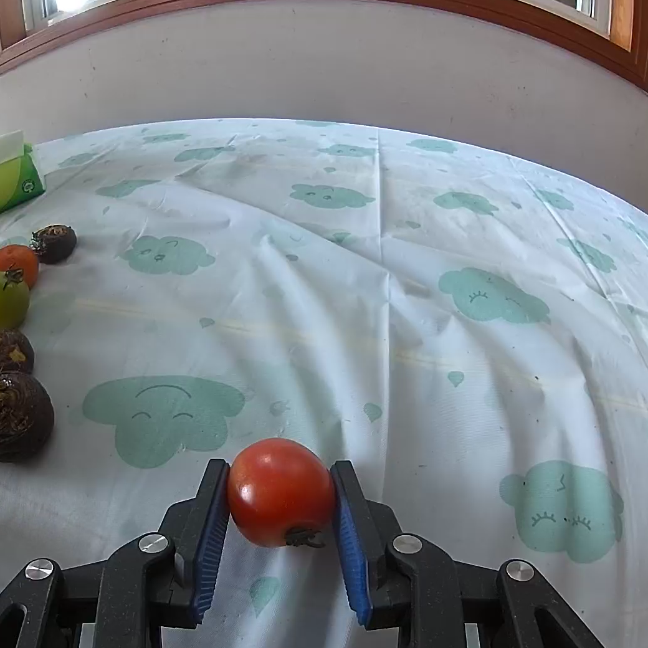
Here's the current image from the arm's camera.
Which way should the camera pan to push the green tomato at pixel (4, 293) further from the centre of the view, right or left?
right
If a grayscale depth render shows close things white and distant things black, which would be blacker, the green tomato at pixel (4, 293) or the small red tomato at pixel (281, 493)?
the green tomato
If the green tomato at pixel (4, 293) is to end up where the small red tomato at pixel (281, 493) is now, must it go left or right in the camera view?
right
